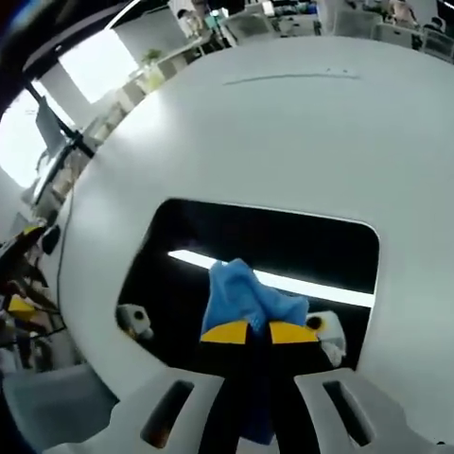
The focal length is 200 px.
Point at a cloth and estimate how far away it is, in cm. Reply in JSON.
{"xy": [239, 297], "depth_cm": 11.5}
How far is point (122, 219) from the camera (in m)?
0.248
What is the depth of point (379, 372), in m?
0.091
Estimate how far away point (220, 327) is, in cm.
9.6
